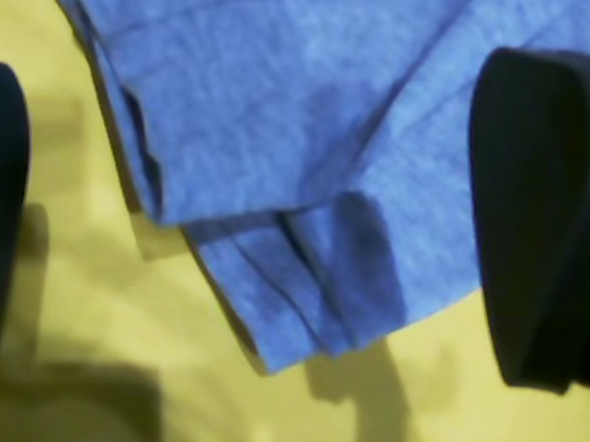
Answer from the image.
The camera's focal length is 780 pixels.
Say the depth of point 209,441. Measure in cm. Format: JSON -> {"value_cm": 18.2}
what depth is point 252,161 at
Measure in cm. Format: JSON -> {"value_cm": 18.5}
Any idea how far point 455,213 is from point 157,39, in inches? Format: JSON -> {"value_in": 3.3}
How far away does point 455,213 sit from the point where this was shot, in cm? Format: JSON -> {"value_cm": 19.3}
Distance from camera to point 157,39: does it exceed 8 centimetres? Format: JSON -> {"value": true}
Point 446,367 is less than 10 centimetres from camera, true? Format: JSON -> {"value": false}
